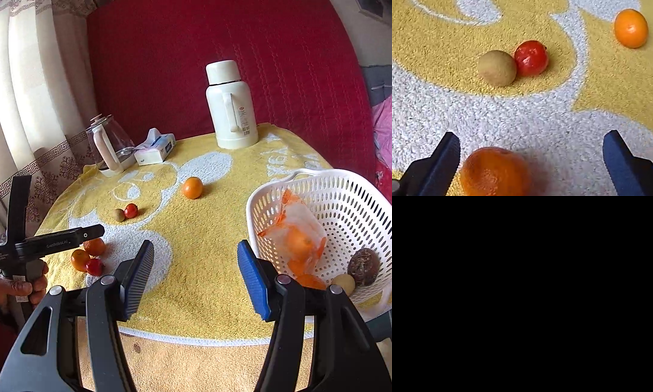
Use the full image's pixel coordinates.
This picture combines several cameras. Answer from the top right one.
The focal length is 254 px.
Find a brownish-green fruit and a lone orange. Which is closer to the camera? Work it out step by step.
Brownish-green fruit: pixel (496, 68), depth ≈ 18.5 cm
Lone orange: pixel (630, 28), depth ≈ 25.3 cm
Comparison: 18.5 < 25.3
Closer: brownish-green fruit
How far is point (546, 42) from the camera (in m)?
0.243
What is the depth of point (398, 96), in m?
0.170
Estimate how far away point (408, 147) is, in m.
0.147
